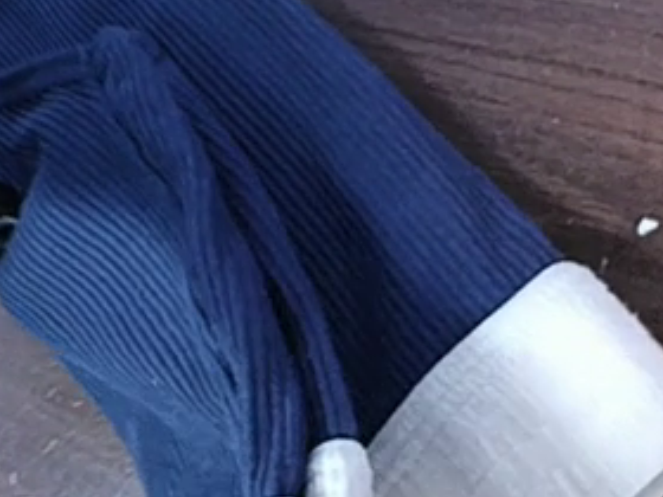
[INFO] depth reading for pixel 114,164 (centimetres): 14.3
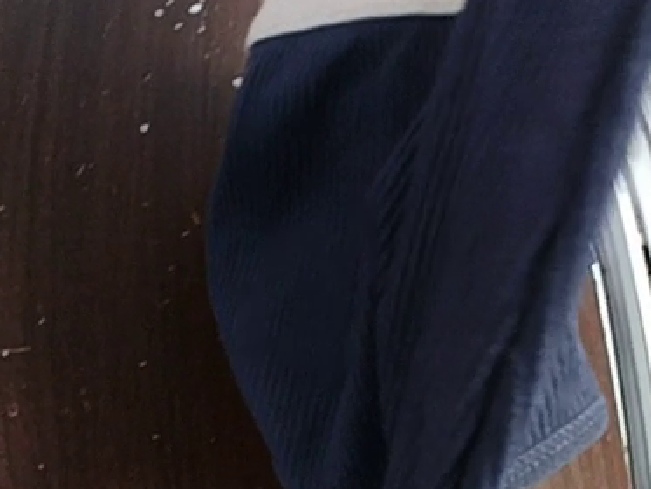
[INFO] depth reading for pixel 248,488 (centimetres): 17.0
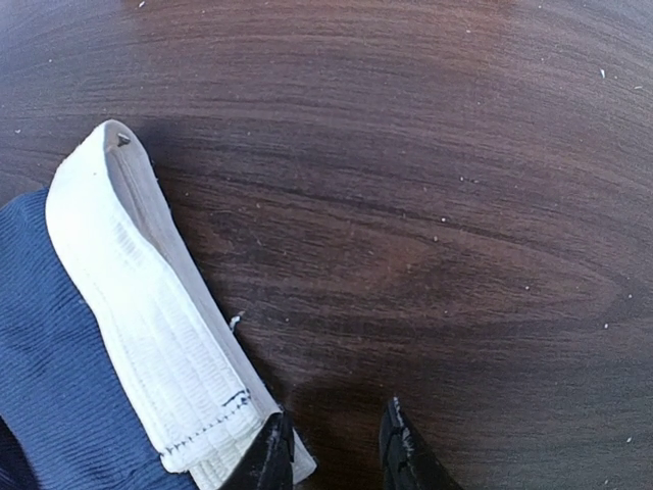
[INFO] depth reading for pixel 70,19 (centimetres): 17.5
